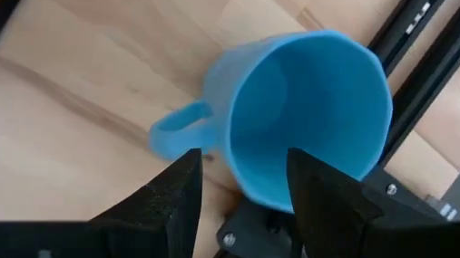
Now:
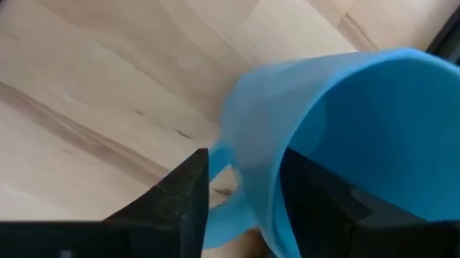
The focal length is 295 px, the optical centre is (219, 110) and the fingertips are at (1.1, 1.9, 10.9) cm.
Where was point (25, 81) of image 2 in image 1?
[43, 65]
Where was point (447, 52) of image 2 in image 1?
[387, 41]
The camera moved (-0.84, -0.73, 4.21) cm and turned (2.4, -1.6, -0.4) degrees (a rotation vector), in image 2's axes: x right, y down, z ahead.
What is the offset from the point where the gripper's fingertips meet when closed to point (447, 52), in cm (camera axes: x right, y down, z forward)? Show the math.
Same point in image 1: (387, 41)
Lens distortion: small
Without the rotation = (387, 41) rotated by (-2.4, 1.6, 0.4) degrees = (397, 54)
Disparity in x = 397 - 447 = -50 px
Pixels from centre = 397 - 219 = 178 px
Depth = (focal length * move right - pixels from centre * move ahead) / disparity = (295 * (-0.84) - 178 * 4.21) / (-50) = (-247.8 - 749.38) / (-50) = -997.18 / (-50) = 19.9 cm
Right of the camera ≈ 15.6 cm
Down from the camera ≈ -4.0 cm
From the fingertips = (right, down, depth) - fingertips = (15.6, -4.0, 19.9) - (1.1, 1.9, 10.9) = (14.5, -5.9, 9.0) cm
Between the fingers? no
